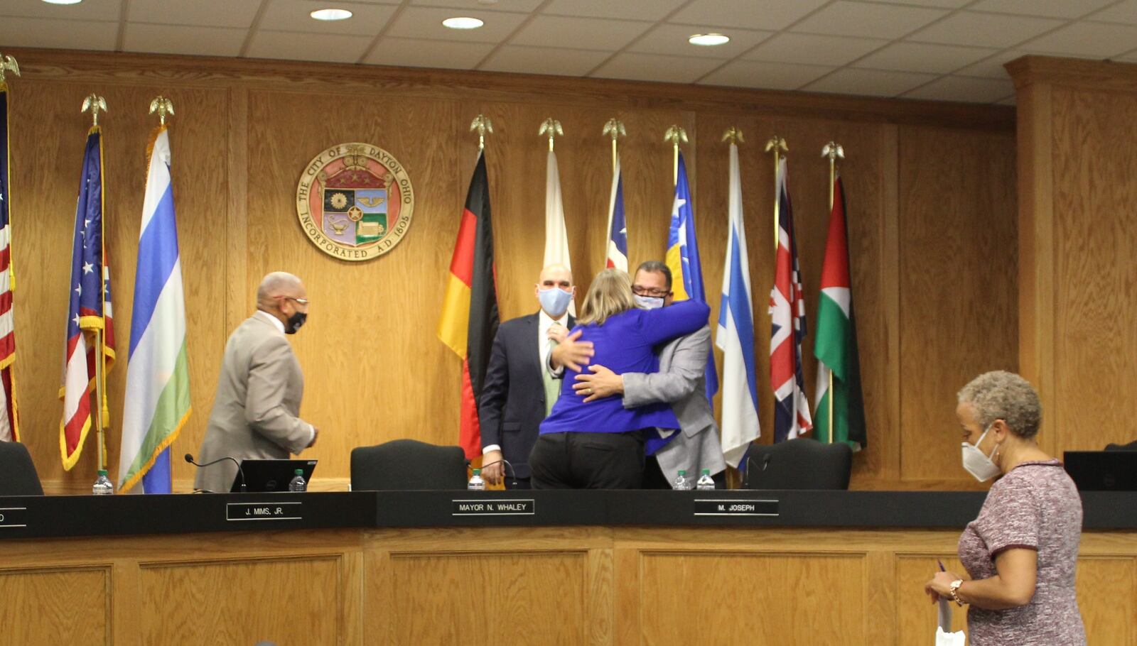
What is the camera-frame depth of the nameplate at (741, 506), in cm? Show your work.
Edges: (693, 507), (778, 507)
Real span across the view ≈ 25.4 cm
Span in pixels = 778 − 693 = 85 px
Focal length ≈ 1320 px
Depth = focal length × real span ÷ span in pixels = 1320 × 25.4 ÷ 85 = 394.4 cm
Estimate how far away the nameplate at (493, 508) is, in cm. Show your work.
Edges: (452, 508), (535, 507)
Real span across the view ≈ 24.4 cm
Span in pixels = √((535 − 452)² + (508 − 507)²) = 83 px
Depth = focal length × real span ÷ span in pixels = 1320 × 24.4 ÷ 83 = 388.0 cm
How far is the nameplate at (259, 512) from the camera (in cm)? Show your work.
Edges: (225, 512), (301, 511)
Real span across the view ≈ 21.4 cm
Span in pixels = √((301 − 225)² + (512 − 511)²) = 76 px
Depth = focal length × real span ÷ span in pixels = 1320 × 21.4 ÷ 76 = 371.7 cm
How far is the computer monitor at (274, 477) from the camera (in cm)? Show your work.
Edges: (235, 476), (311, 475)
Real span across the view ≈ 22.8 cm
Span in pixels = √((311 − 235)² + (476 − 475)²) = 76 px
Depth = focal length × real span ÷ span in pixels = 1320 × 22.8 ÷ 76 = 396.0 cm
